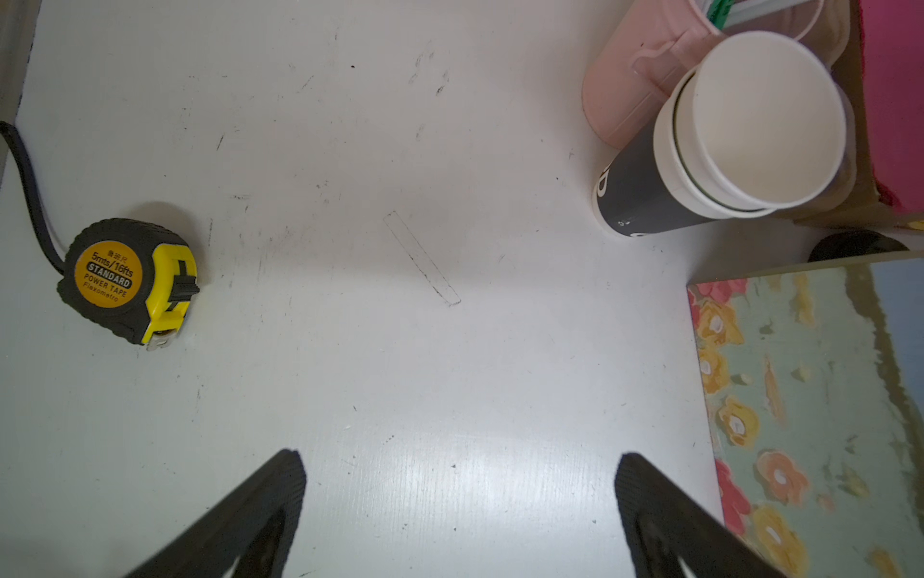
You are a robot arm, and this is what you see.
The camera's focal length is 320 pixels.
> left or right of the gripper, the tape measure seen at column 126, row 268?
I'm going with left.
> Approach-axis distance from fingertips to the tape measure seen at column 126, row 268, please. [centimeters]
About 13.6 cm.
